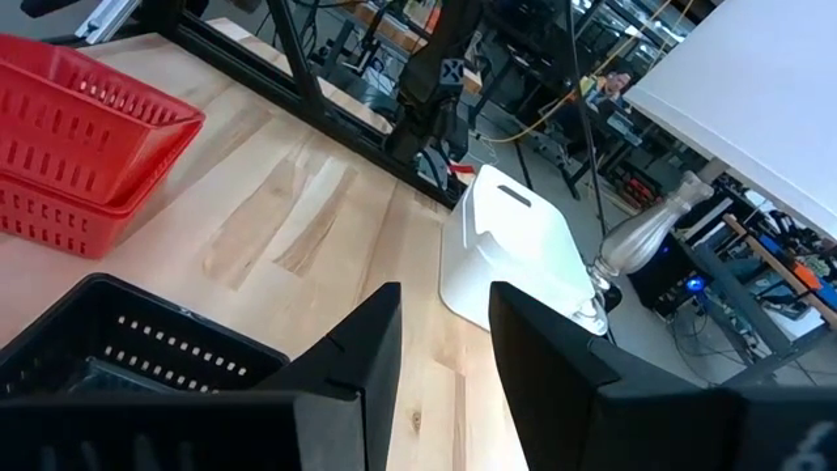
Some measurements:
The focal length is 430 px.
Q1. Along the horizontal axis, does the black basket at (114, 339) sit right of the gripper?
A1. no

Q2. Considering only the image's vertical axis, to reach the black basket at (114, 339), which way does the red basket at (88, 122) need to move?
A2. down

Q3. To line up with the gripper, should the red basket at (88, 122) travel right or left across the picture?
A3. right

Q4. Will moving the gripper forward by 7 in overshoot the black basket at (114, 339) at the fingertips?
A4. yes

